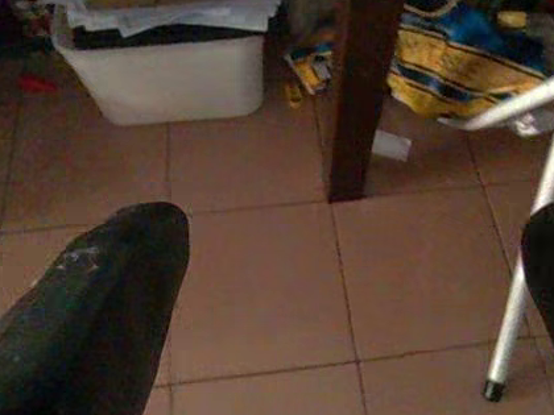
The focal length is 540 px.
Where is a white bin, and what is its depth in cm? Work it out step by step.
Position in the image: (185, 81)
Edge pixels: (70, 64), (262, 89)
Apparent size = √((262 − 70)² + (89 − 64)²) = 194 px
Actual size ≈ 31.7 cm
Depth = focal length × actual size / apparent size = 540 × 31.7 / 194 = 88.2 cm
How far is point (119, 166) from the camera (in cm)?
92.9
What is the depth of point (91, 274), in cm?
6.9
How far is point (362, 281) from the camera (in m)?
0.856
